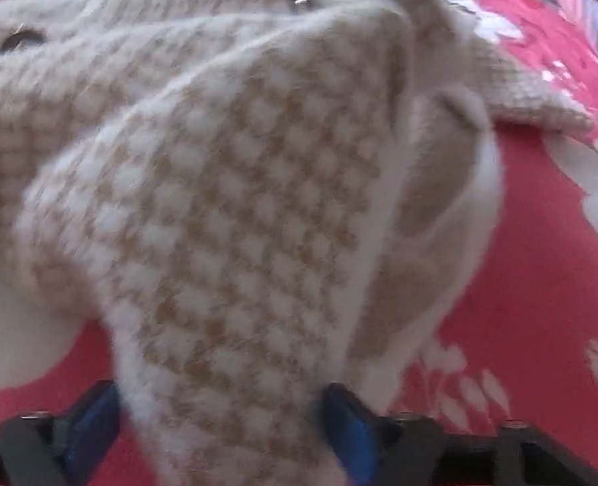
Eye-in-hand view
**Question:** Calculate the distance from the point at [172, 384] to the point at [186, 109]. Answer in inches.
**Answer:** Around 2.9 inches, point to point.

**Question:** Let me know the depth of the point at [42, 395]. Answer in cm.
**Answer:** I'd say 15.4 centimetres.

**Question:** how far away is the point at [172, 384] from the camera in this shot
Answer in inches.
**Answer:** It's roughly 4.9 inches from the lens.

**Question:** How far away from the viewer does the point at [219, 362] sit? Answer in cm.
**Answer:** The point at [219, 362] sits about 12.8 centimetres away.

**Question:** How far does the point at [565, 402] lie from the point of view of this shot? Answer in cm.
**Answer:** The camera is 20.8 centimetres from the point at [565, 402].

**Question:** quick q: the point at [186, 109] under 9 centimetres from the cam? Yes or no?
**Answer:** no

